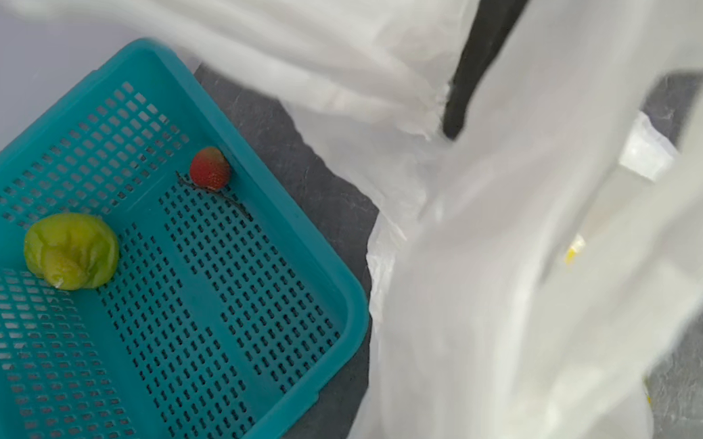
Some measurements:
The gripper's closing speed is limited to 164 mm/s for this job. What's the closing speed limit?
164 mm/s

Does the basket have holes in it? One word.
Yes

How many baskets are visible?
One basket

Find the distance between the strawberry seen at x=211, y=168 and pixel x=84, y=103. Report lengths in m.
0.116 meters

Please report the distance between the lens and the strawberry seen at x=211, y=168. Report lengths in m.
0.478 meters

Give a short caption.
A teal plastic basket holding a strawberry and a yellow-green item sits beside white plastic on a dark surface.

